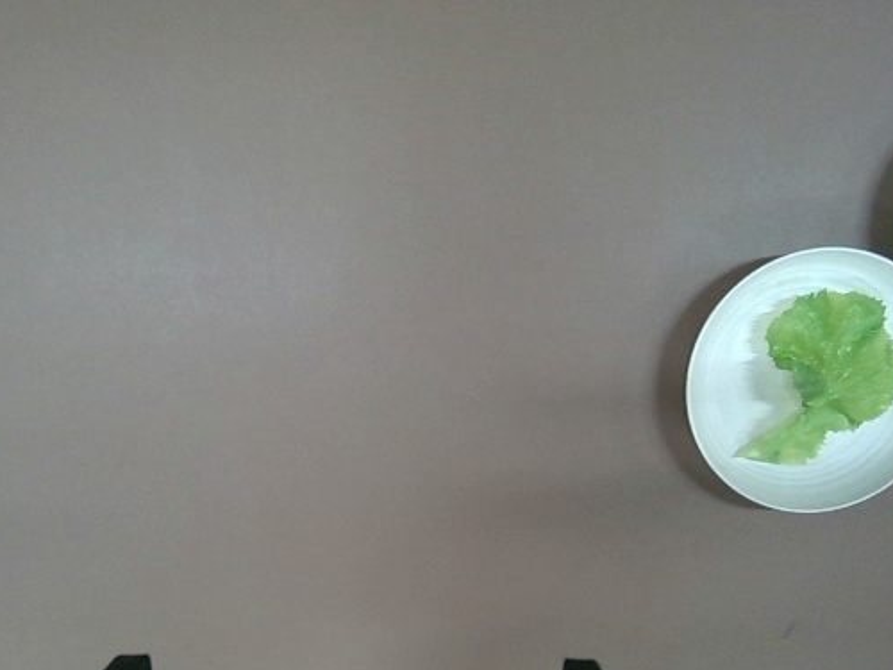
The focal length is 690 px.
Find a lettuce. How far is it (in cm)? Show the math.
Location: (831, 365)
Opposite edges: (813, 458), (850, 292)
Size in pixels = √((850 - 813)² + (458 - 292)²) = 170 px
Real size ≈ 14.5 cm
Depth = focal length × real size / size in pixels = 690 × 14.5 / 170 = 58.9 cm
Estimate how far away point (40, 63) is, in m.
0.576
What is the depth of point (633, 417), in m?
0.619
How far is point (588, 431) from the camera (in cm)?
62.1
